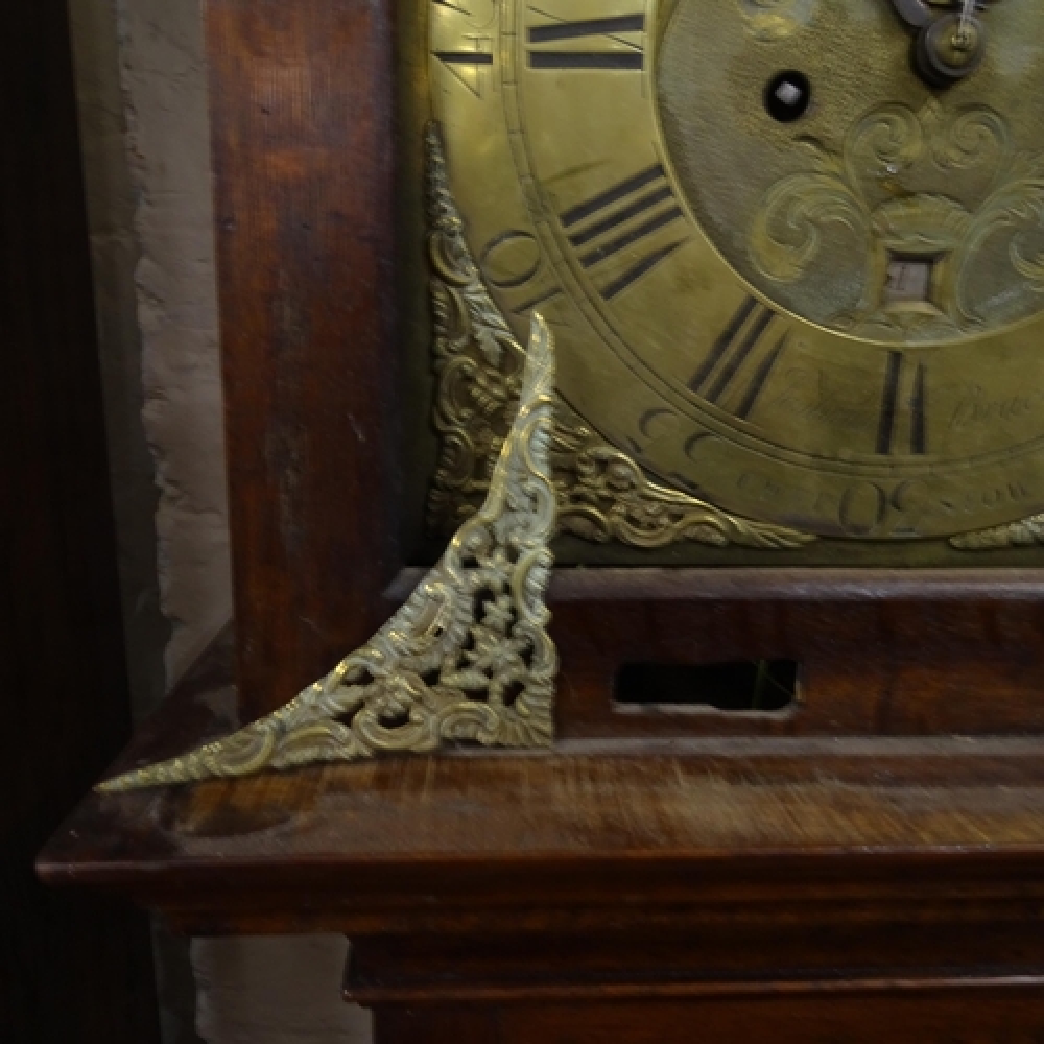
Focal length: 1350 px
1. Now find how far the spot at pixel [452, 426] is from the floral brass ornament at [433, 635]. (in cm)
About 5.5cm.
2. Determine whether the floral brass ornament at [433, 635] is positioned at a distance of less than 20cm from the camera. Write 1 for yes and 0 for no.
0
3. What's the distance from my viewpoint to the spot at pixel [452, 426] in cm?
About 35.6cm.
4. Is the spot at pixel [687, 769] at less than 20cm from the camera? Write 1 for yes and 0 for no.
0
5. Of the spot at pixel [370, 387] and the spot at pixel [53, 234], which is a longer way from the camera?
The spot at pixel [53, 234].
